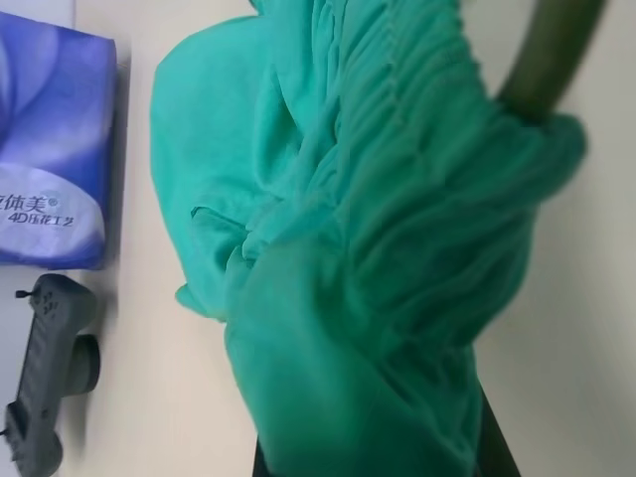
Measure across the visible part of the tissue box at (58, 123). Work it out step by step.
True span ≈ 23.7 cm
Edges: (58, 27), (58, 268)
Span in pixels = 268 − 27 = 241 px
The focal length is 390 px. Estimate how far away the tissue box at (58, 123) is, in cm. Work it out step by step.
Distance = focal length × true span ÷ span in pixels = 390 × 23.7 ÷ 241 = 38.4 cm
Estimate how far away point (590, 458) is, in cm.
11.9
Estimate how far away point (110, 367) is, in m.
0.393
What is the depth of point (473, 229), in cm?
8.5
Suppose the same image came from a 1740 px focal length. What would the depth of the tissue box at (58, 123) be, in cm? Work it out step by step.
Distance = focal length × true span ÷ span in pixels = 1740 × 23.7 ÷ 241 = 171.1 cm
